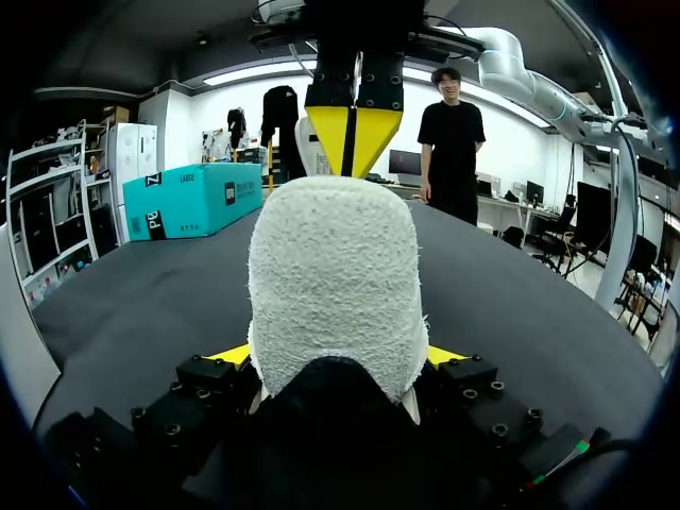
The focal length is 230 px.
- The point at <148, 236> is how far from the camera? Answer in a sentence.
- By my estimate, the point at <148, 236> is 0.40 m from the camera.
- I'd like the distance from the camera to the point at <182, 122>. Answer in a sentence.
- The z-distance from the camera to the point at <182, 122> is 2.49 m.
- What's the range from the camera to the point at <432, 97>? Answer in a sentence.
- The camera sees the point at <432, 97> at a depth of 2.58 m.
- What's the straight distance from the point at <194, 214> over to the point at <207, 156>? Answer in a sentence.
- The real-world distance between the point at <194, 214> and the point at <207, 156> is approximately 3.48 m.
- Which is closer: the point at <194, 214>, the point at <238, 361>? Answer in a sentence.
- Between the point at <194, 214> and the point at <238, 361>, the lens is nearest to the point at <238, 361>.
- Need depth of the point at <505, 166> from the camera. Tell me briefly.
- The depth of the point at <505, 166> is 2.90 m.
- How far from the camera would you say the point at <207, 156> is? Answer in a sentence.
- By my estimate, the point at <207, 156> is 2.91 m from the camera.
